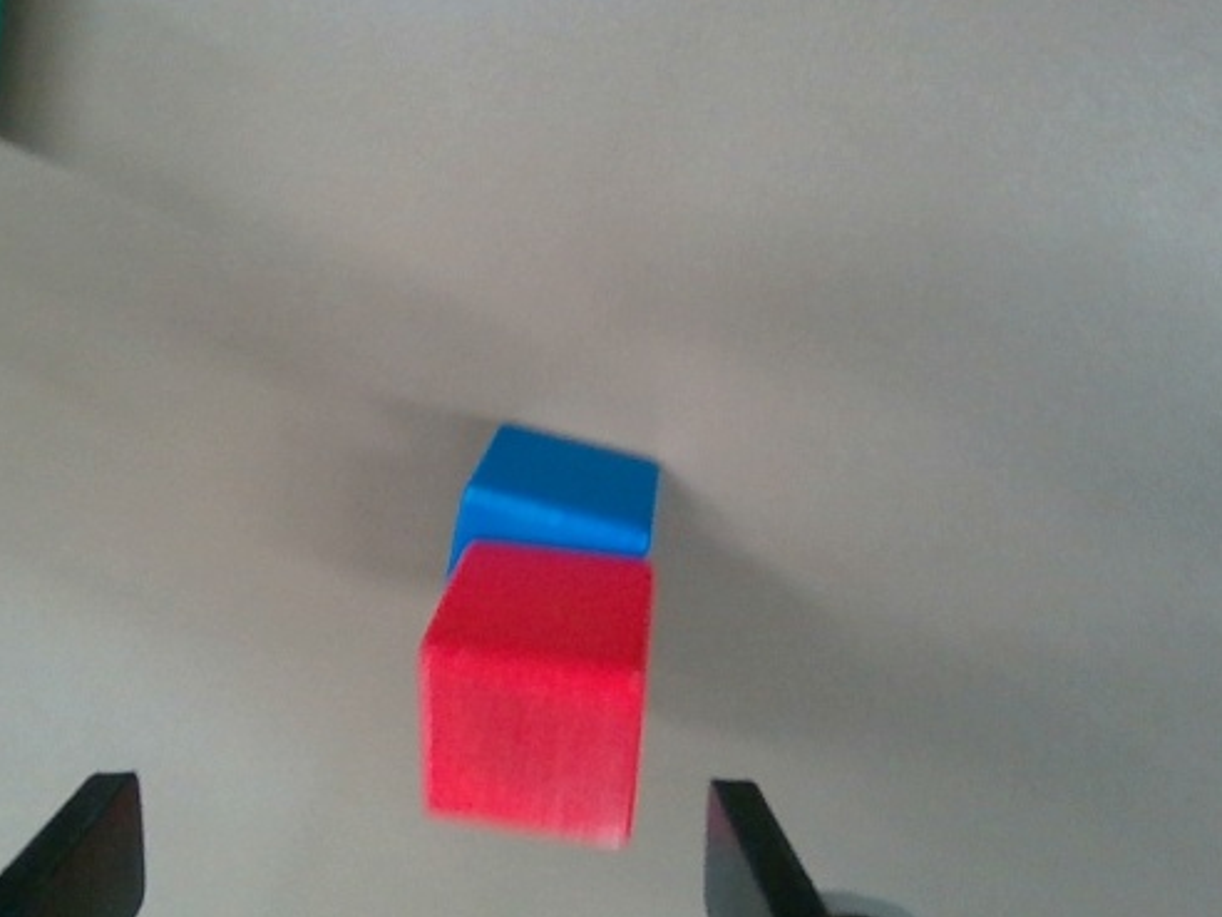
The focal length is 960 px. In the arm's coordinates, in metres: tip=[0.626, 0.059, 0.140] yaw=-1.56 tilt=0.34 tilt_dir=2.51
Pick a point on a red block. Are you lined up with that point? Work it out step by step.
Red block: at (532, 654)
Where the gripper would land: (483, 671)
Gap right in the picture: about 0.009 m
Gap up in the picture: about 0.003 m
Picture right, in the arm's axes = (cos(yaw), sin(yaw)) = (cos(-1.56), sin(-1.56)) = (0.011, -1.000)
Picture up, in the arm's axes = (-sin(yaw), cos(yaw)) = (1.000, 0.011)
Move = gap right * picture right + gap up * picture up = 0.009 * (0.011, -1.000) + 0.003 * (1.000, 0.011) = (0.003, -0.009) m
Target = tip + move = (0.626, 0.059) + (0.003, -0.009) = (0.629, 0.050) m
Length of the move = sqrt(0.003^2 + (-0.009)^2) = 0.009 m
Lined up (within 0.02 m)? 0.009 < 0.02, so yes
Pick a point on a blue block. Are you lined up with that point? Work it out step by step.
Blue block: at (545, 488)
Where the gripper would land: (483, 671)
Gap right in the picture: about 0.002 m
Gap up in the picture: about 0.013 m
Picture right, in the arm's axes = (cos(yaw), sin(yaw)) = (cos(-1.56), sin(-1.56)) = (0.011, -1.000)
Picture up, in the arm's axes = (-sin(yaw), cos(yaw)) = (1.000, 0.011)
Move = gap right * picture right + gap up * picture up = 0.002 * (0.011, -1.000) + 0.013 * (1.000, 0.011) = (0.013, -0.002) m
Target = tip + move = (0.626, 0.059) + (0.013, -0.002) = (0.639, 0.057) m
Length of the move = sqrt(0.013^2 + (-0.002)^2) = 0.013 m
Lined up (within 0.02 m)? 0.013 < 0.02, so yes
